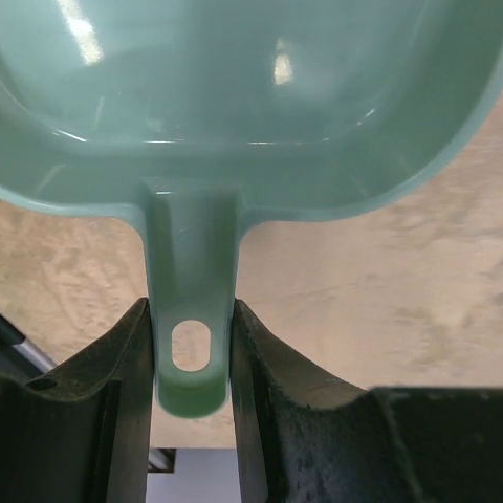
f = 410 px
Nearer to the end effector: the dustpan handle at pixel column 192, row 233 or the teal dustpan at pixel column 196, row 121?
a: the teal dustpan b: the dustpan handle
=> b: the dustpan handle
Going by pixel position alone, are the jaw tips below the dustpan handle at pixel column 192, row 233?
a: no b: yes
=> b: yes
